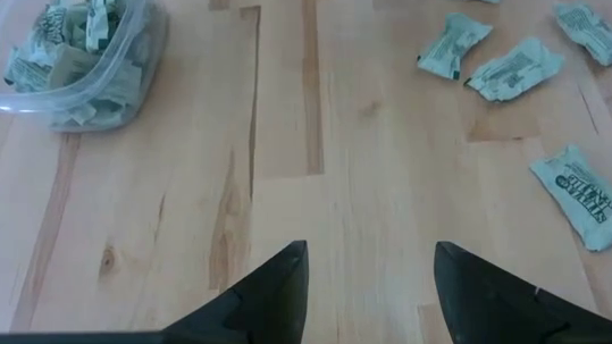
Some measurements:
Where does the pale green paper sachet at x=513, y=72 sit laterally compared with the fingertips in mm? A rough figure will do. About 102 mm to the right.
From the tips of the fingers, how far forward along the approach axis is the pale green paper sachet at x=513, y=72 in mm? A rough figure will do. 153 mm from the fingertips.
In the gripper's own coordinates, how far up or down is the pale green paper sachet at x=513, y=72 from its approach axis in mm? A rough figure will do. Looks like 48 mm up.
